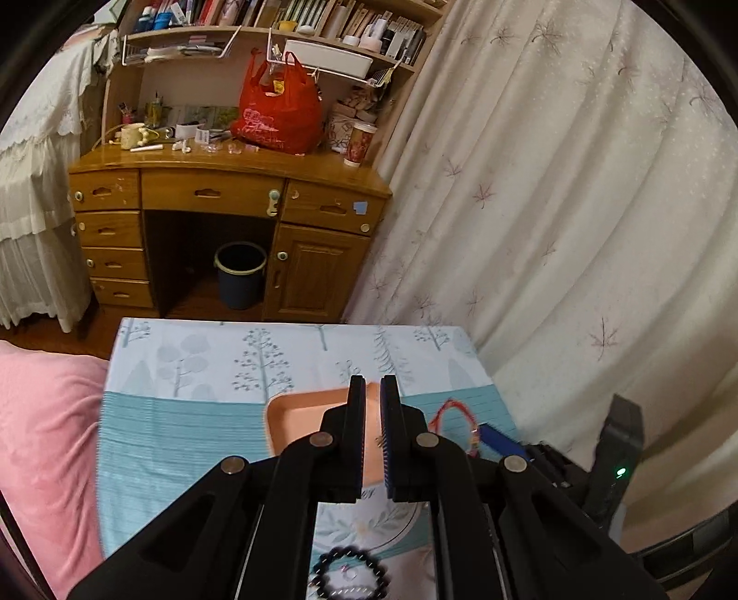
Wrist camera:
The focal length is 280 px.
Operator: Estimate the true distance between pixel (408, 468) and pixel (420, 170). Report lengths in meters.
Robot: 0.86 metres
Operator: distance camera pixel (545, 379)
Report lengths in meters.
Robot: 0.42 metres
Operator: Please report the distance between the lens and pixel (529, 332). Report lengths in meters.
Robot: 0.47 metres
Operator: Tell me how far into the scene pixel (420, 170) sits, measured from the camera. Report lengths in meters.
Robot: 0.77 metres
